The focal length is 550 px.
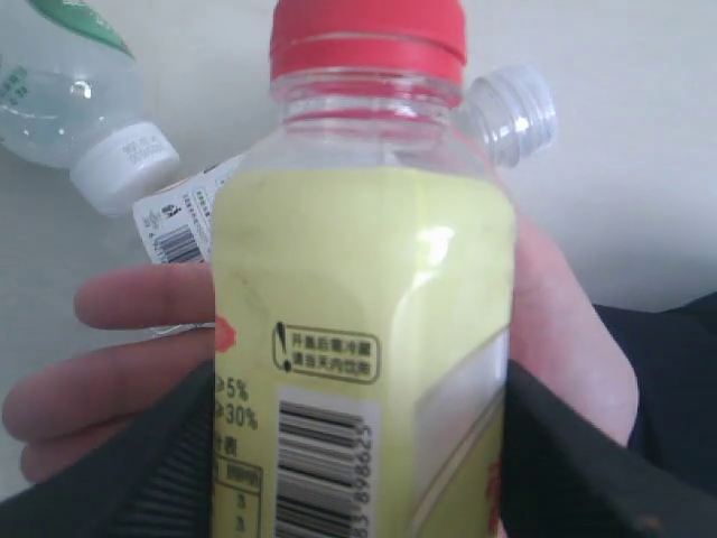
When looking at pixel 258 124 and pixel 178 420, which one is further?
pixel 258 124

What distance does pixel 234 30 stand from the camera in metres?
0.274

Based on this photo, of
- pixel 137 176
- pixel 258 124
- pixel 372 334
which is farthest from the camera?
pixel 258 124

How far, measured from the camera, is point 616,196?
10.97 inches

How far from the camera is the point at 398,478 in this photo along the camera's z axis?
8.2 centimetres

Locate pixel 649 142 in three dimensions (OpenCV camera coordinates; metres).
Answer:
(0.147, -0.053, 0.280)

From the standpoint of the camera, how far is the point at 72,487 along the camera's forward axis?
2.79 inches

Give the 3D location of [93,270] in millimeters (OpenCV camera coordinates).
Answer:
(-126, 11, 267)

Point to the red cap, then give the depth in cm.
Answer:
(366, 39), 9.1 cm

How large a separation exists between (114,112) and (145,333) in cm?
9.9

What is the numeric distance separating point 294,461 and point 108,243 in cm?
21.6

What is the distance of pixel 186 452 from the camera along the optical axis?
0.297ft

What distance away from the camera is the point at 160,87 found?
0.271 m

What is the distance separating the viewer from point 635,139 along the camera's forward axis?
280mm

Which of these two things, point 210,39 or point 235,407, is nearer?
point 235,407

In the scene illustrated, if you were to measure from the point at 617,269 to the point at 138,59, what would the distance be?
10.16 inches

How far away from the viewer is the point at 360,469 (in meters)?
0.081

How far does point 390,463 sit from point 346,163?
1.80 inches
